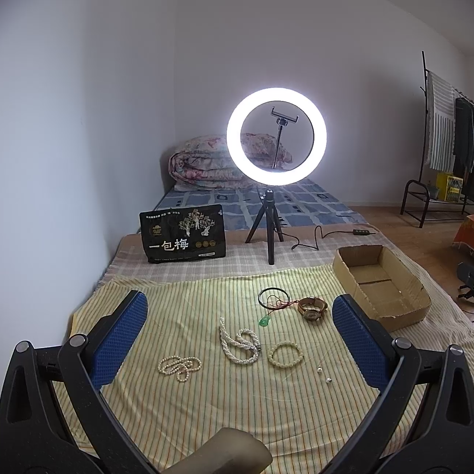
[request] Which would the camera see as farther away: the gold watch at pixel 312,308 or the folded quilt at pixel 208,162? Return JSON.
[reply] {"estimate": "folded quilt"}
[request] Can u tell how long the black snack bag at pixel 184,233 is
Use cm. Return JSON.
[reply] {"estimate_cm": 23}
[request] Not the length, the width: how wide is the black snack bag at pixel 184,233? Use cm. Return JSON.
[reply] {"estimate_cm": 15}
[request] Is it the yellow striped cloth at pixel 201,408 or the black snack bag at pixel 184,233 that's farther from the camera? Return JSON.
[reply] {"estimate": "black snack bag"}
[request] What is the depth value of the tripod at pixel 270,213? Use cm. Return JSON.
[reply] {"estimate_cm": 62}
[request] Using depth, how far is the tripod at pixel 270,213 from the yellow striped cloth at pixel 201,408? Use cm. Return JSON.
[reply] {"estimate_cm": 51}
